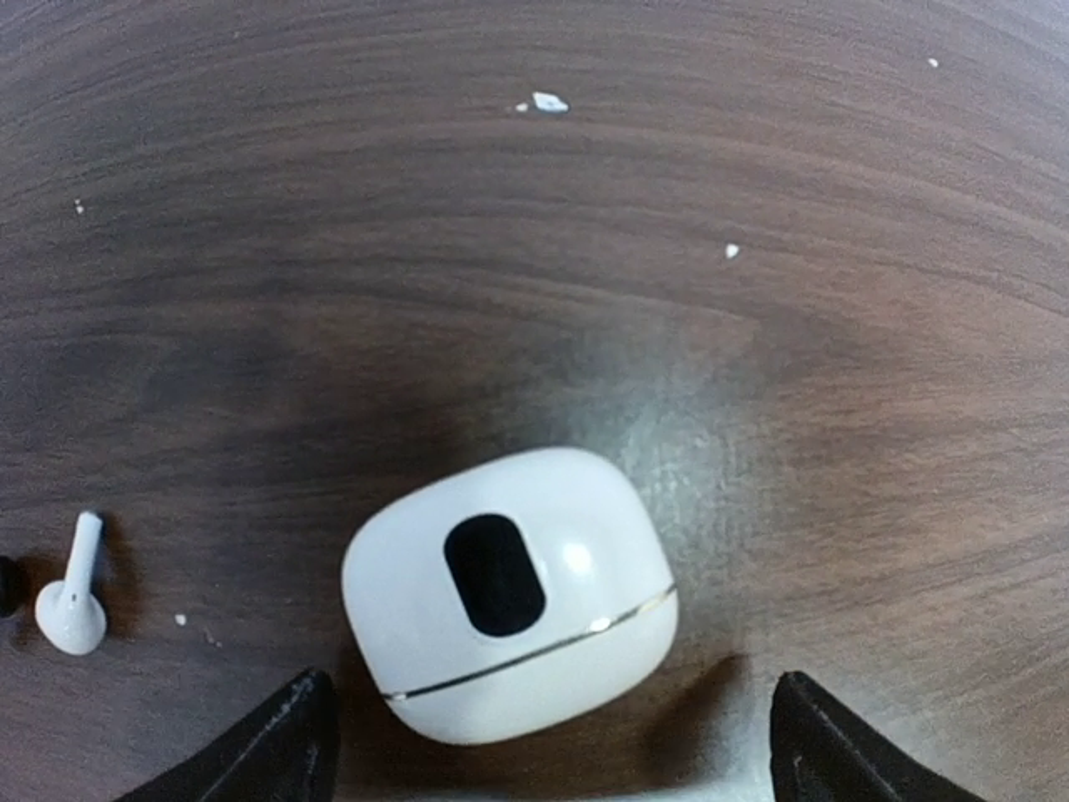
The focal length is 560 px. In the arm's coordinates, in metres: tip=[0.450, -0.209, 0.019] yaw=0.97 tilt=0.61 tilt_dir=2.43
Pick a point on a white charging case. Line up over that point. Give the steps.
White charging case: pixel (510, 592)
Spot straight below the gripper: (554, 709)
Error right in the image ≈ -0.008 m
Error up in the image ≈ 0.025 m
Image right, in the arm's axes = (cos(yaw), sin(yaw)) = (cos(0.97), sin(0.97)) = (0.565, 0.825)
Image up, in the arm's axes = (-sin(yaw), cos(yaw)) = (-0.825, 0.565)
Move = error right × image right + error up × image up = -0.008 × (0.565, 0.825) + 0.025 × (-0.825, 0.565) = (-0.025, 0.008) m
Target = tip + move = (0.450, -0.209) + (-0.025, 0.008) = (0.425, -0.201) m
Length of the move = √((-0.025)² + 0.008²) = 0.026 m
Lined up before moving (within 0.02 m)? 0.026 ≥ 0.02, so no
